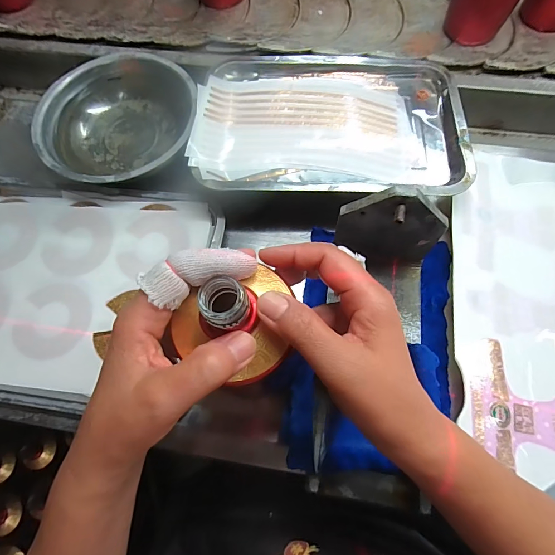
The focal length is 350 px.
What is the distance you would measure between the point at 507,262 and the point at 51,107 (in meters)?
0.584

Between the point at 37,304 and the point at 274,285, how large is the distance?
327 mm

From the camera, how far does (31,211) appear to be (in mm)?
436

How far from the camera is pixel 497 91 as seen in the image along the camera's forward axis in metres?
0.444

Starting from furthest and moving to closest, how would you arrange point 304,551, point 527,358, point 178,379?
point 527,358 → point 304,551 → point 178,379

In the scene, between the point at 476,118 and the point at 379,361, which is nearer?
the point at 379,361

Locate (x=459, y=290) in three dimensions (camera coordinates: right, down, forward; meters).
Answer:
(0.188, 0.013, 0.360)

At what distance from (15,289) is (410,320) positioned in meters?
0.446

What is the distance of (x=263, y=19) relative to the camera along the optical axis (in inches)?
20.75

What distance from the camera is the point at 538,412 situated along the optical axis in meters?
0.335

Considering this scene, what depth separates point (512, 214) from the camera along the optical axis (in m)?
0.409

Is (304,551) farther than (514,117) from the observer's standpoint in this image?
No

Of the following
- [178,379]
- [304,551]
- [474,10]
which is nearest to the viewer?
[178,379]

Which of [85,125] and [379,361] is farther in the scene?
[85,125]

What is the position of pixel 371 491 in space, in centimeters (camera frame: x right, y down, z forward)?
(8.2, 18.7, 30.5)

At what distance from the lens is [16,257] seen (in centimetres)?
41.9

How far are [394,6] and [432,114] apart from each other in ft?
0.762

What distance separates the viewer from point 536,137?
507 millimetres

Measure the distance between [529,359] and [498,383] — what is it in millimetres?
47

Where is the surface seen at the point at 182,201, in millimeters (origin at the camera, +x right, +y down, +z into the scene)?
(-116, -93, 426)

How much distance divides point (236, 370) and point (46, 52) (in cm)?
58.1

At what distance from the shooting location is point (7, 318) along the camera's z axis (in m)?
0.393

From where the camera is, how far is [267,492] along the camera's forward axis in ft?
1.210
